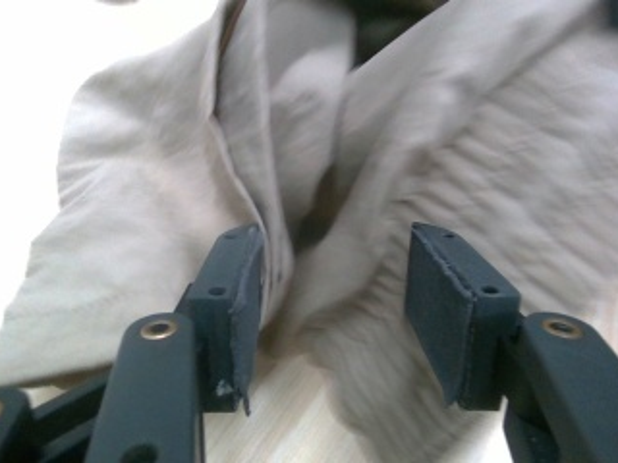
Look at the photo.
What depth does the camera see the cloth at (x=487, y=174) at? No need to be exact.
103 mm
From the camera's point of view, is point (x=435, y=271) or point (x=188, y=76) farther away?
point (x=188, y=76)
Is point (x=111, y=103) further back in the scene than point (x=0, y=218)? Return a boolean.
false
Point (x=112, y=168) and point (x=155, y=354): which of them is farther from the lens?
point (x=112, y=168)
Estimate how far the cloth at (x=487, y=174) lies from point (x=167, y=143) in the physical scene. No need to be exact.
91 mm
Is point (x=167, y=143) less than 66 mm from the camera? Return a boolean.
false
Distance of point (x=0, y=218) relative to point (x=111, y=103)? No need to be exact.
87 mm
